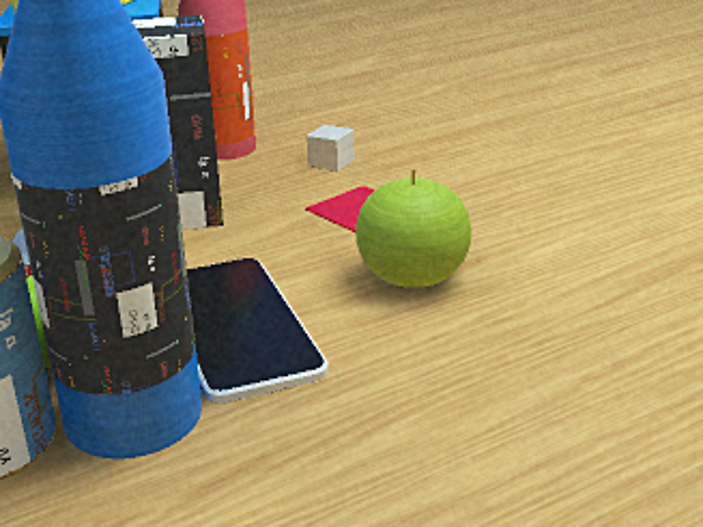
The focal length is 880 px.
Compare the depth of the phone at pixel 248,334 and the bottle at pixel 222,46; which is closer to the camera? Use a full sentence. Comparing how far the phone at pixel 248,334 and the bottle at pixel 222,46 are from the camera, the nearer is the phone.
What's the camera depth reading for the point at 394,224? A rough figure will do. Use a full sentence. The point at 394,224 is at a depth of 0.55 metres.
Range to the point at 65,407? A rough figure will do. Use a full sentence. Along the camera's viewing axis, the point at 65,407 is 0.44 metres out.
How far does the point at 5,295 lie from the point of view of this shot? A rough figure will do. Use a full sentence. The distance between the lens and the point at 5,295 is 0.40 metres.
